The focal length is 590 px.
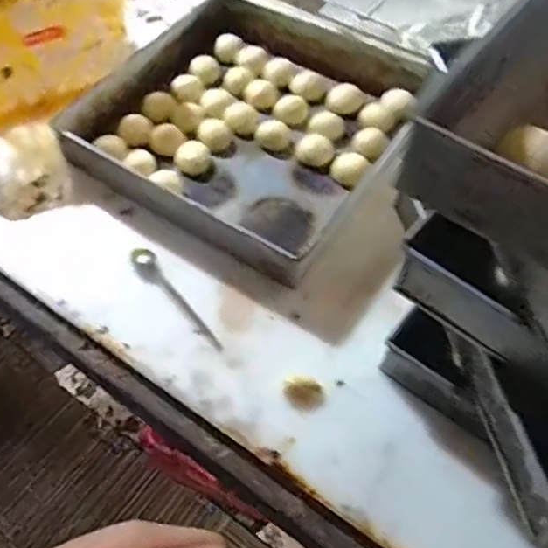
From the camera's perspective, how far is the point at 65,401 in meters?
1.567

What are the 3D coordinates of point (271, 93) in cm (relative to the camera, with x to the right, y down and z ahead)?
(-0.5, -27.9, 92.5)

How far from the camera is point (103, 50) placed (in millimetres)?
871

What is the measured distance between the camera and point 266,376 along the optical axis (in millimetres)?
668

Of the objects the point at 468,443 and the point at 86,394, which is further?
the point at 86,394

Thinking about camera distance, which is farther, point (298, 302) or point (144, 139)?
point (144, 139)

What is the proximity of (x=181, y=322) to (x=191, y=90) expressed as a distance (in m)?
0.392

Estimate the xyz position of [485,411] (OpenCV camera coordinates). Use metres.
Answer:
(0.198, 0.129, 0.563)

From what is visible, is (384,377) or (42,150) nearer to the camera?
(384,377)

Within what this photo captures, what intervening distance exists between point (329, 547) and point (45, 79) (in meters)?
0.732

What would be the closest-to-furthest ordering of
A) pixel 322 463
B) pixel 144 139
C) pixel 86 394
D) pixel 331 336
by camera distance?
1. pixel 322 463
2. pixel 331 336
3. pixel 144 139
4. pixel 86 394

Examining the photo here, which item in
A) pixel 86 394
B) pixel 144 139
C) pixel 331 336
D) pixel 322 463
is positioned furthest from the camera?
pixel 86 394

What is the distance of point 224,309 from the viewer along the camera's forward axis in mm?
724

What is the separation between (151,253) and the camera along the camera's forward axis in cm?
76.6

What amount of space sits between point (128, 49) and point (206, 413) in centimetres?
57.1

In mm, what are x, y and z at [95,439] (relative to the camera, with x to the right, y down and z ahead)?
(-468, 434, 1511)

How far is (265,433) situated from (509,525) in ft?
0.880

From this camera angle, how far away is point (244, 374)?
67.3cm

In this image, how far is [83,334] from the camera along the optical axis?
2.293 feet

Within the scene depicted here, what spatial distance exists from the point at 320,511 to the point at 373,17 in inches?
98.55

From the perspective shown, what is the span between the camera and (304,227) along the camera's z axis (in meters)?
0.815

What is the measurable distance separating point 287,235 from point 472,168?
15.12 inches

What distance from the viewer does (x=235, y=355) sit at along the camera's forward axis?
0.687m
